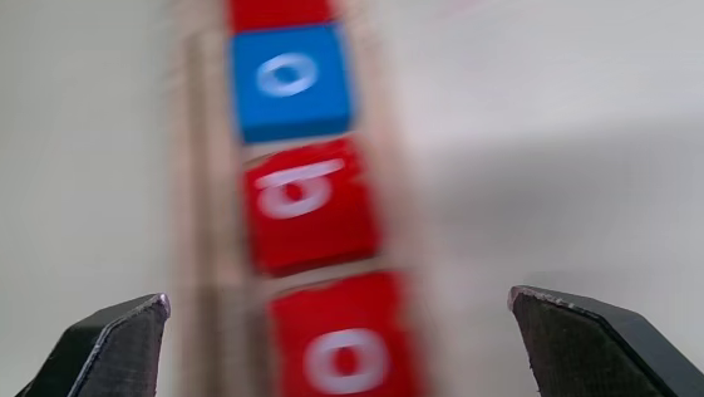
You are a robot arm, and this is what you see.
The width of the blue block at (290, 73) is 34 mm.
